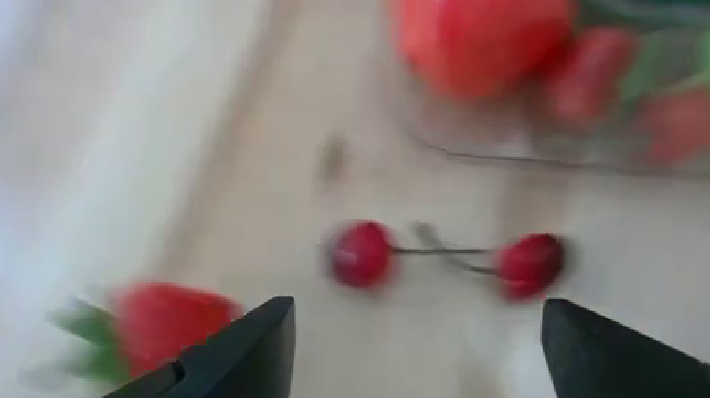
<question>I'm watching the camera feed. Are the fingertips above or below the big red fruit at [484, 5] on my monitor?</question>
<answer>In the photo, the fingertips are below the big red fruit at [484, 5].</answer>
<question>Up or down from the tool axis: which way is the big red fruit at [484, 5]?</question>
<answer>Shift up.</answer>
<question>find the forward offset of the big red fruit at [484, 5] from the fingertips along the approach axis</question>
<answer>That'd be 62 mm.</answer>
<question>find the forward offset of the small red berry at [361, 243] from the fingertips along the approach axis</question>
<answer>That'd be 46 mm.</answer>
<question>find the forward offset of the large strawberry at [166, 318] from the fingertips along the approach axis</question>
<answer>That'd be 28 mm.</answer>
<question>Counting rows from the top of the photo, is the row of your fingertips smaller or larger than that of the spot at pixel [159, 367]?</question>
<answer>The row number is smaller for the fingertips.</answer>
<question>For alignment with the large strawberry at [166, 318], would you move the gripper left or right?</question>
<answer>From what I can see, left.</answer>
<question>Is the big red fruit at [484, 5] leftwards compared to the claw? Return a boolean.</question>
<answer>False</answer>
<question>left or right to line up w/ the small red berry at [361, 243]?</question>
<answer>That's left.</answer>
